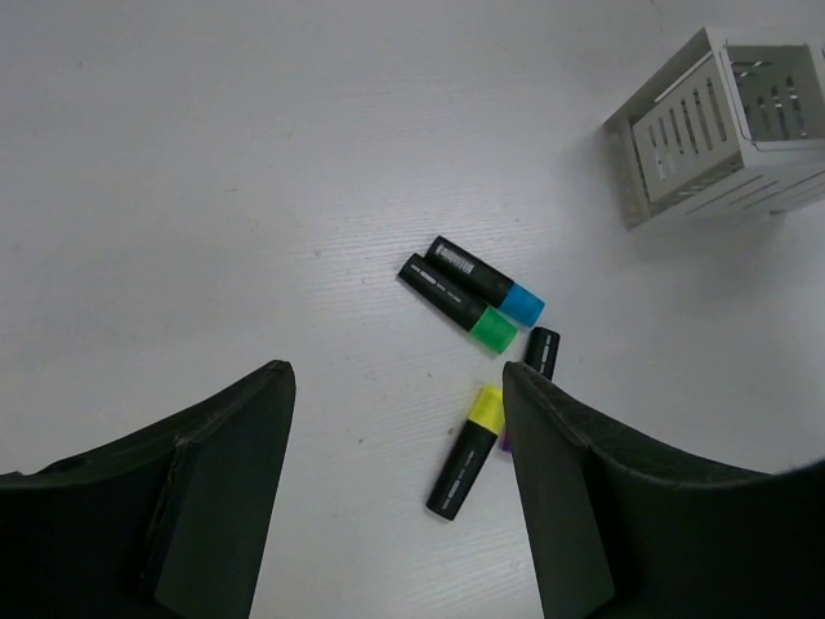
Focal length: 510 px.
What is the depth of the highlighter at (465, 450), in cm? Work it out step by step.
Physical size ≈ 2.5 cm
Edge pixels: (454, 445), (484, 460)
Size in pixels = sqrt((484 - 454)^2 + (460 - 445)^2) = 34 px
Depth = focal length * physical size / size in pixels = 510 * 2.5 / 34 = 37.5 cm
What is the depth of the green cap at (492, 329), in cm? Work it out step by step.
Physical size ≈ 3.0 cm
Edge pixels: (479, 320), (509, 342)
Size in pixels = sqrt((509 - 479)^2 + (342 - 320)^2) = 37 px
Depth = focal length * physical size / size in pixels = 510 * 3.0 / 37 = 41.4 cm
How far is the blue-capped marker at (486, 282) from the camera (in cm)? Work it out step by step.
Physical size ≈ 10.4 cm
Edge pixels: (430, 246), (538, 316)
Size in pixels = sqrt((538 - 430)^2 + (316 - 246)^2) = 129 px
Depth = focal length * physical size / size in pixels = 510 * 10.4 / 129 = 41.1 cm
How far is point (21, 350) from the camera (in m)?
0.342
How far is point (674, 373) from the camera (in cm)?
44.3
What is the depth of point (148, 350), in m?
0.359
